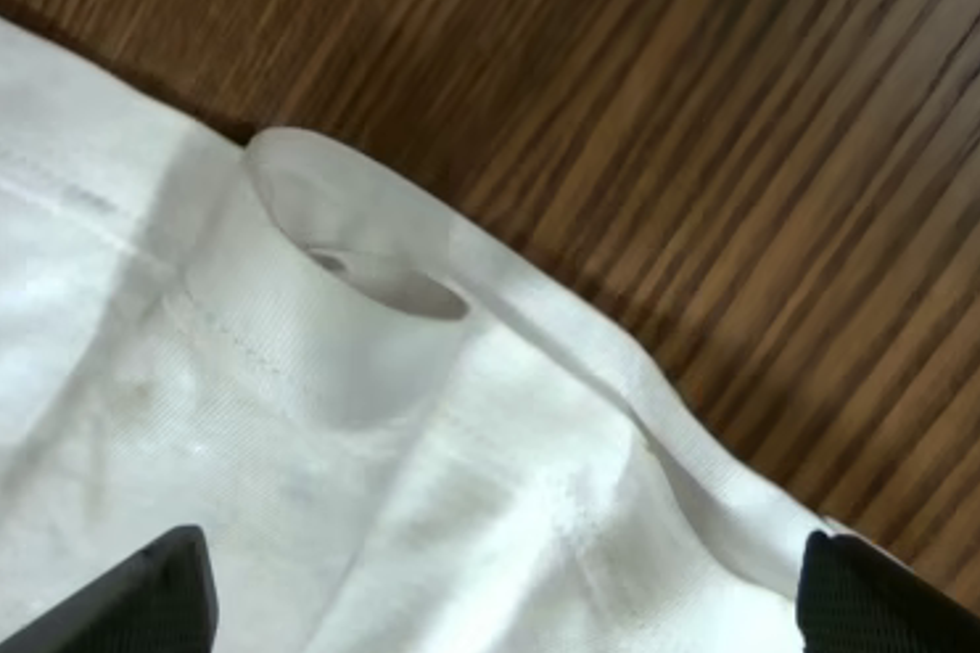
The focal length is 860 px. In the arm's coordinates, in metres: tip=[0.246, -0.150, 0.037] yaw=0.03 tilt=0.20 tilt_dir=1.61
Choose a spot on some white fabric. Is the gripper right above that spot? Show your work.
White fabric: pixel (77, 329)
Where the gripper would land: (527, 399)
Error right in the picture ~ -0.076 m
Error up in the picture ~ 0.010 m
Picture right, in the arm's axes = (cos(yaw), sin(yaw)) = (cos(0.03), sin(0.03)) = (1.000, 0.030)
Picture up, in the arm's axes = (-sin(yaw), cos(yaw)) = (-0.030, 1.000)
Move = error right * picture right + error up * picture up = -0.076 * (1.000, 0.030) + 0.010 * (-0.030, 1.000) = (-0.076, 0.008) m
New position = tip + move = (0.246, -0.150) + (-0.076, 0.008) = (0.170, -0.142) m
Length of the move = sqrt((-0.076)**2 + 0.008**2) = 0.076 m
Lined up (within 0.02 m)? 0.076 >= 0.02, so no
